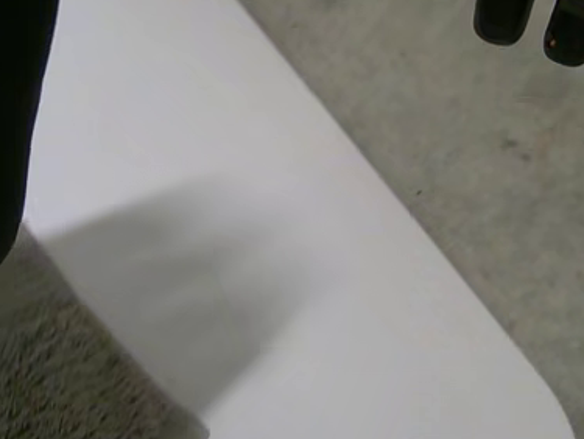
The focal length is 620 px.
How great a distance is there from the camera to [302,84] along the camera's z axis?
0.56 metres

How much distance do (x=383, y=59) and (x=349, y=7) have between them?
5.5 cm

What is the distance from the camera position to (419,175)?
21.71 inches

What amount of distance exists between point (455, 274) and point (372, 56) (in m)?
0.21

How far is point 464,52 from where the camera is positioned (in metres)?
0.51

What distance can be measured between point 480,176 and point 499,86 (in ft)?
0.26

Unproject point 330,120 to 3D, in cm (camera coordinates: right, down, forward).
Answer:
(3.6, -9.0, 55.8)

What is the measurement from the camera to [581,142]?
0.49 metres

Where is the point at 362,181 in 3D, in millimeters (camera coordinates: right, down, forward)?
(61, -33, 532)

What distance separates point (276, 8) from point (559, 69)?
0.25 metres

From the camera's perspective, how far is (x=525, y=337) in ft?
1.82

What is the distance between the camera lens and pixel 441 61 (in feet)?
1.70

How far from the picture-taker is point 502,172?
52.3 centimetres

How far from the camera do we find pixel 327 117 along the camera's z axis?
0.56m

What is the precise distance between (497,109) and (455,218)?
0.10 metres

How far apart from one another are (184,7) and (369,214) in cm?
22.6

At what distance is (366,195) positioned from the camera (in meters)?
0.53

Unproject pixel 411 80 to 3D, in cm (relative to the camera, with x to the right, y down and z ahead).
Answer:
(10.5, -12.1, 53.1)
